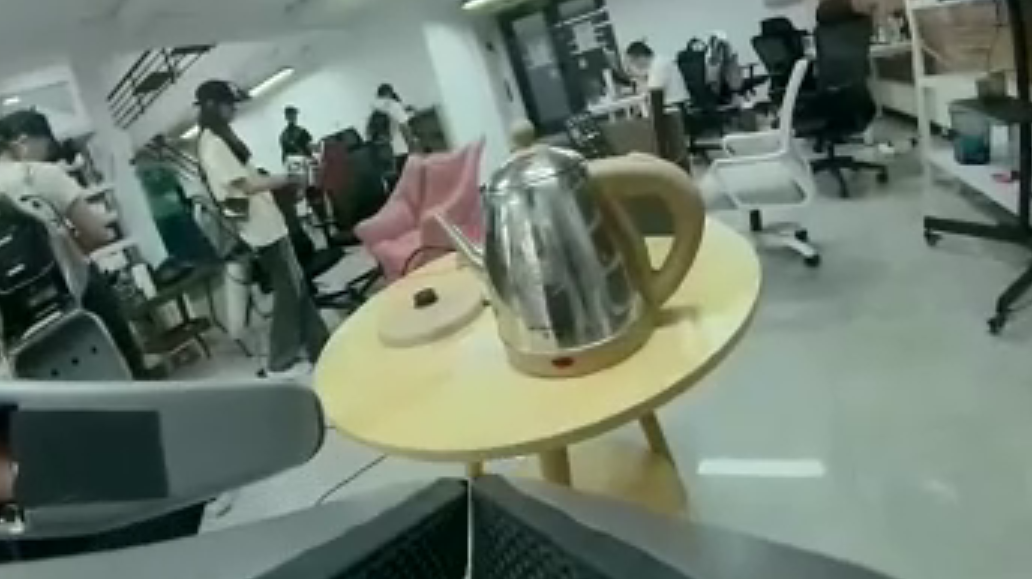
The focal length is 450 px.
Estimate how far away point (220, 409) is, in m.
0.098
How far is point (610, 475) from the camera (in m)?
0.774
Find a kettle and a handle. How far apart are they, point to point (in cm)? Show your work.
Kettle: pixel (577, 286), depth ≈ 38.1 cm
Handle: pixel (631, 178), depth ≈ 37.6 cm
Difference across the image ≈ 10.4 cm
Depth difference = 38.1 - 37.6 = 0.5 cm
Distance = √(difference across the image² + depth difference²) = √(10.4² + 0.5²) = 10.4 cm
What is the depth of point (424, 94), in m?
5.130
